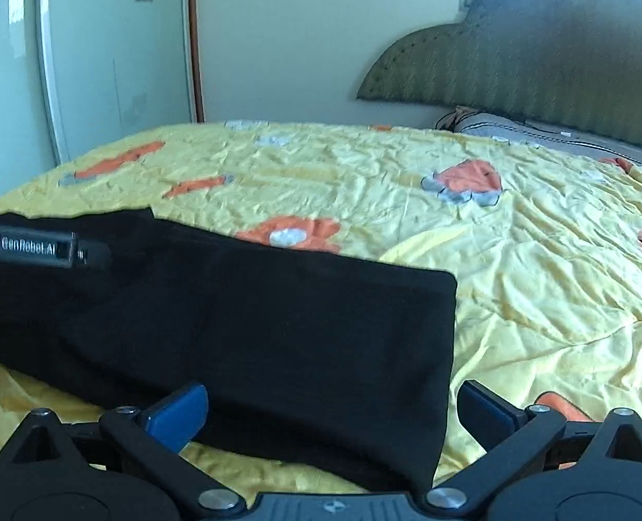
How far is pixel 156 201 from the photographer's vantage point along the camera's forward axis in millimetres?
442

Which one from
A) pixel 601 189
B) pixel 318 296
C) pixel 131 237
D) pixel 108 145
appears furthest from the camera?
pixel 108 145

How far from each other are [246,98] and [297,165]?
124.9 centimetres

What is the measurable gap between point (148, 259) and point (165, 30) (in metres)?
1.477

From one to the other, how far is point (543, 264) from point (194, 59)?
5.539 ft

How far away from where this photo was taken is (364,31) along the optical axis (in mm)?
1305

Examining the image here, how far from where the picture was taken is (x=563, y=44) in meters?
1.051

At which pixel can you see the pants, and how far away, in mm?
(260, 331), 220 mm

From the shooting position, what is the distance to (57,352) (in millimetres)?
198

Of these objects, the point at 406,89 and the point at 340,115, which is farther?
the point at 340,115

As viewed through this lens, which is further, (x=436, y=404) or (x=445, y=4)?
(x=445, y=4)

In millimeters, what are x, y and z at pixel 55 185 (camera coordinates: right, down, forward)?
(-441, -134, 531)

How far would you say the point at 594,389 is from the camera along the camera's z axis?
0.173 metres

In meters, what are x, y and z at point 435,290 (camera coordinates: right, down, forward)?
(0.074, 0.019, 0.243)

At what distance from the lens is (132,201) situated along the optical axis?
44.3 centimetres

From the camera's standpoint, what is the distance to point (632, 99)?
40.71 inches

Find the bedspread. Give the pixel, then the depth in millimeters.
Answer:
(572, 258), 297 millimeters

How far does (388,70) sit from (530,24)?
1.888 feet

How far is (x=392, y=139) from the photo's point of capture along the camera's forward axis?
0.678 meters
